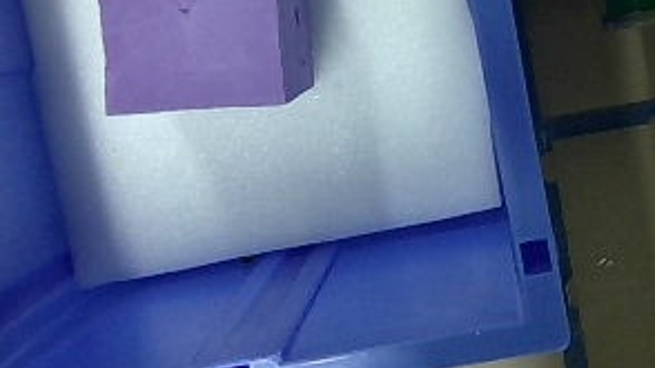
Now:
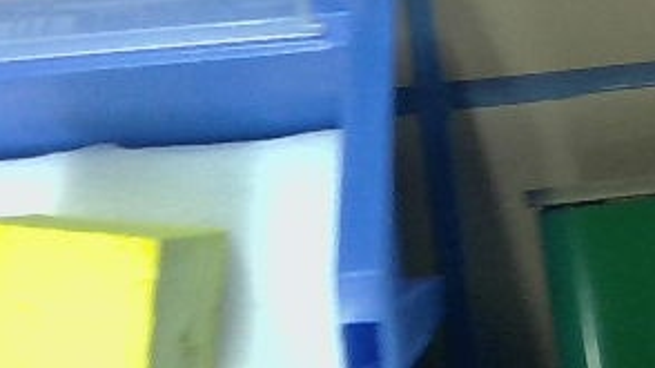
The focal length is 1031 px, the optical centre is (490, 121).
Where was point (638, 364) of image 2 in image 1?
out of view
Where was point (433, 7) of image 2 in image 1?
out of view
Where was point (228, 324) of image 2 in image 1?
out of view
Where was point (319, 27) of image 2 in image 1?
out of view
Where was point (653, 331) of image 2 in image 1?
out of view
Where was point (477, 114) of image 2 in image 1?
out of view
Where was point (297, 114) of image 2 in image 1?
out of view
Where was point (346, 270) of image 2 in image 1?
out of view
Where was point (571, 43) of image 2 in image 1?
out of view
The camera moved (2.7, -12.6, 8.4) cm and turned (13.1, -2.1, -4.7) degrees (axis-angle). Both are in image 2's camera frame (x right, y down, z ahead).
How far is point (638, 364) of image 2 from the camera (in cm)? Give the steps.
Same point in image 1: out of view, so can't triangulate
Depth by eye ≈ 28.4 cm
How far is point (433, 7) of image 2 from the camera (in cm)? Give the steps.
Same point in image 1: out of view, so can't triangulate
Depth by eye ≈ 36.7 cm
